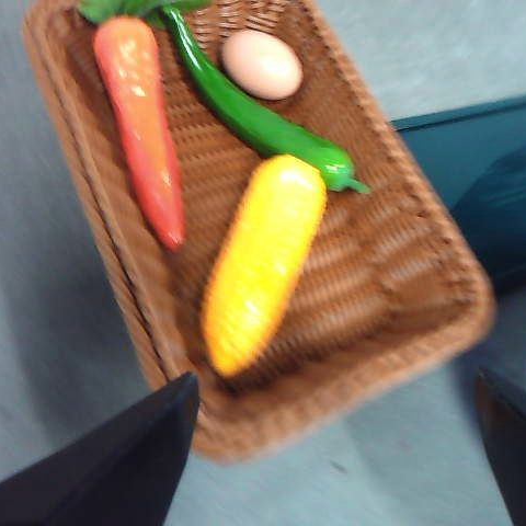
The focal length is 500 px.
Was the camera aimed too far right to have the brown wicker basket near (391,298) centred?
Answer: No.
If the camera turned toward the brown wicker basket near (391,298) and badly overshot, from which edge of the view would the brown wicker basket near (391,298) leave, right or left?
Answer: Left.
